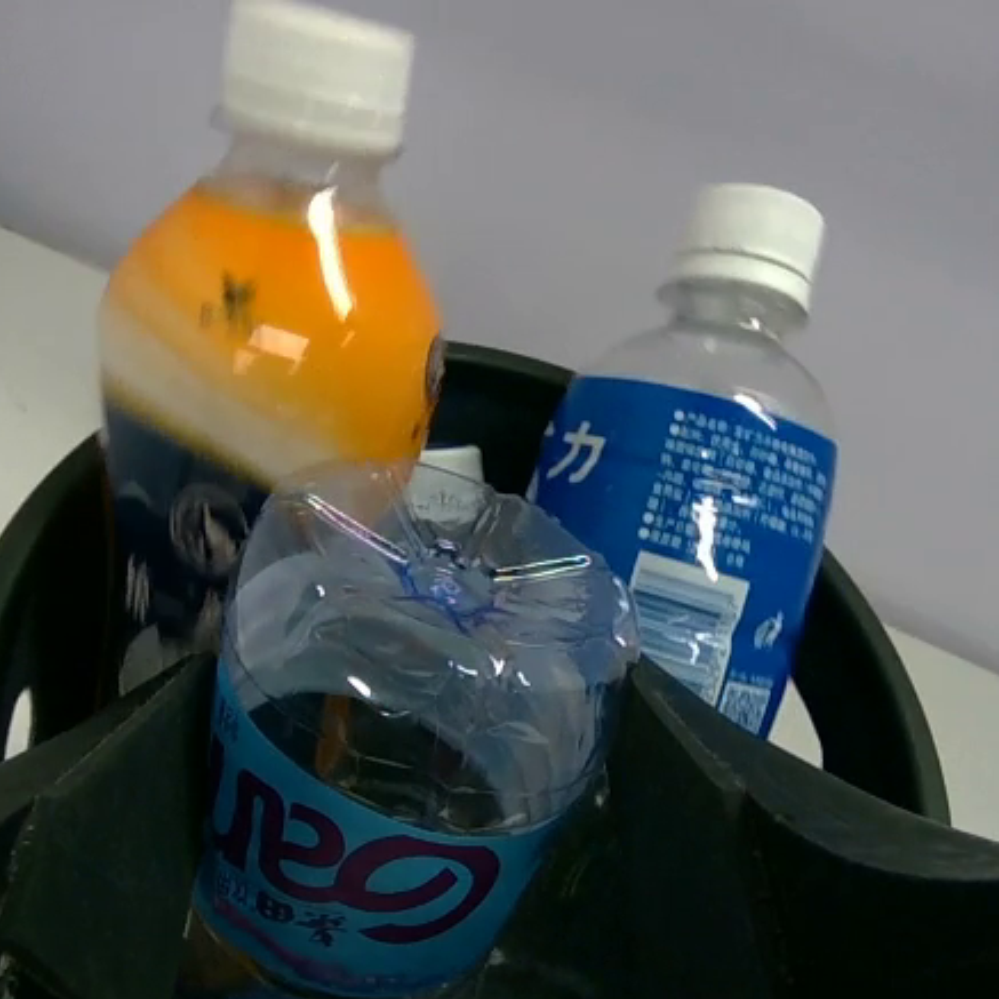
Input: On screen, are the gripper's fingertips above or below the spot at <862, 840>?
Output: Above.
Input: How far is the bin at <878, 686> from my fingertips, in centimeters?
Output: Roughly 11.7 cm.
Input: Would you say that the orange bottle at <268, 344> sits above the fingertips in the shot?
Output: Yes.
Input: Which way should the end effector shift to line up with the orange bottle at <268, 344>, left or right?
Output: Left.
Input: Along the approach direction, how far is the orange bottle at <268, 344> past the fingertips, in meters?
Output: Roughly 0.046 m.
